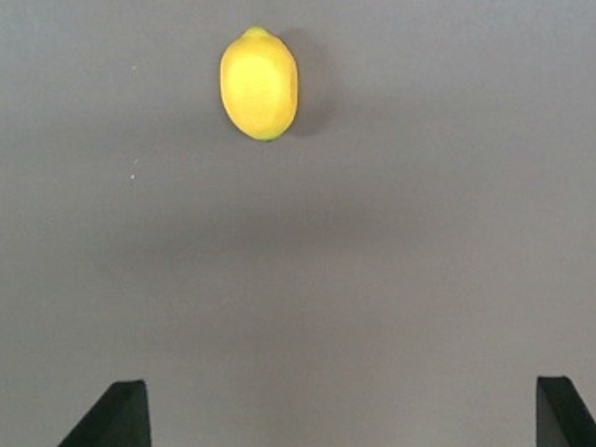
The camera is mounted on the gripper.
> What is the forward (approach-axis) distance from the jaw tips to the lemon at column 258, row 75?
The approach-axis offset between the TCP and the lemon at column 258, row 75 is 14.4 inches.
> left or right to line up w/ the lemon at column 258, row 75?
To center on the lemon at column 258, row 75, the arm must translate left.
